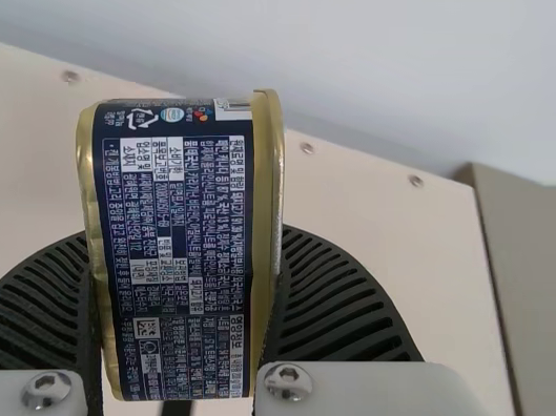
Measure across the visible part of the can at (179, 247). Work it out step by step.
True size: about 4.4 cm
Endpoints: (90, 254), (279, 241)
Size in the image = sqrt((279 - 90)^2 + (254 - 241)^2) = 189 px
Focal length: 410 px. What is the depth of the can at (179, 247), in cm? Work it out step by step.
Distance = focal length * true size / size in the image = 410 * 4.4 / 189 = 9.5 cm
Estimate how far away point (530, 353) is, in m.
0.435
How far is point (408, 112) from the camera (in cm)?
48.2
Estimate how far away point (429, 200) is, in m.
0.477
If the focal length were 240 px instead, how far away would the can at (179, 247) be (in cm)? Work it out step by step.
Distance = focal length * true size / size in the image = 240 * 4.4 / 189 = 5.6 cm
